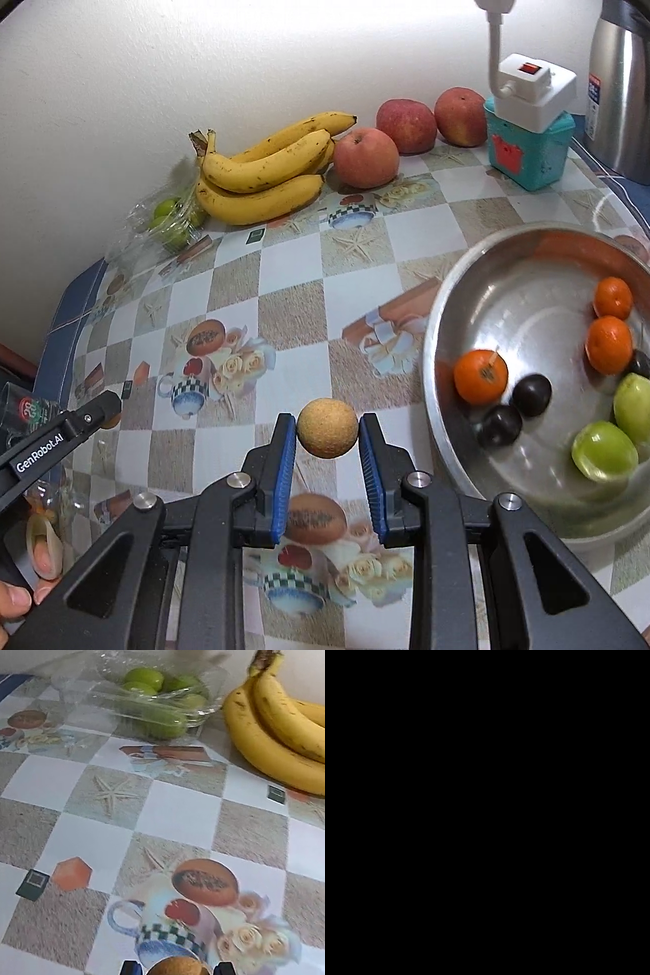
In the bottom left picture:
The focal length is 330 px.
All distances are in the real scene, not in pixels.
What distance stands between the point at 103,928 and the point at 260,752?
23.0 cm

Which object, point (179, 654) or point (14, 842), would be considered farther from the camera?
point (179, 654)

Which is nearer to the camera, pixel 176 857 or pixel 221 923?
pixel 221 923

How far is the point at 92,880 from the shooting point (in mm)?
241

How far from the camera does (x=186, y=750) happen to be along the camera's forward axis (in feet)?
1.166

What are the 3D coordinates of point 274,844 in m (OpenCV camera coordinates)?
(0.098, 0.026, 0.276)

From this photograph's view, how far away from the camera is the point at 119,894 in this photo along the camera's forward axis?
0.771ft

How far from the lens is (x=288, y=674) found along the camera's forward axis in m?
0.386

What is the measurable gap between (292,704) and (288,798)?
0.101 metres

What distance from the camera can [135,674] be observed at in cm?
39.9

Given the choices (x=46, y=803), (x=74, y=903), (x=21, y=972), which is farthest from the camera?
(x=46, y=803)

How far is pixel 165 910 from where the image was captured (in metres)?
0.230

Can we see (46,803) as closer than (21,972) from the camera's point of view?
No

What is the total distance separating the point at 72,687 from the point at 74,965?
28.6 cm

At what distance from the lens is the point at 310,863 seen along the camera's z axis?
268 millimetres

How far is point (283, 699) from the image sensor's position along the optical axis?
31.3 centimetres

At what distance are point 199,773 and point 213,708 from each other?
0.223 ft

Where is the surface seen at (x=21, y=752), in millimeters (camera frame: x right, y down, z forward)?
(-149, -70, 325)

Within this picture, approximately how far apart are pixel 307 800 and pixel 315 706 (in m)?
0.115

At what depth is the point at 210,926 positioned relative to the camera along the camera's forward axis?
0.738 feet

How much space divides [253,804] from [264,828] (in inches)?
1.14

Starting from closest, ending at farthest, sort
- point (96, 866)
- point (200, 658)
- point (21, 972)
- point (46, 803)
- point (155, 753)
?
point (21, 972)
point (96, 866)
point (46, 803)
point (155, 753)
point (200, 658)

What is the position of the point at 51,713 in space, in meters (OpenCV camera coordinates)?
(-0.139, -0.131, 0.386)
